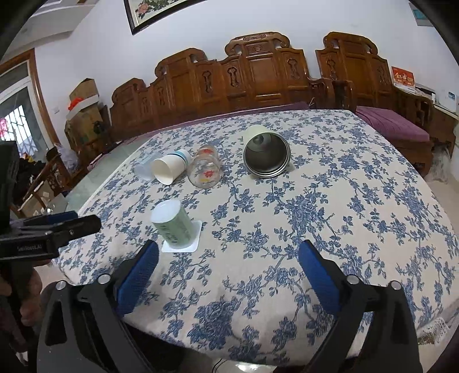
### Compute the real length of the small cup located at (x=172, y=223). (in cm) Just the number.
7.7

### Of the small cup located at (x=172, y=223) and the floral cloth located at (x=239, y=298), which sits deeper in the scene?
small cup

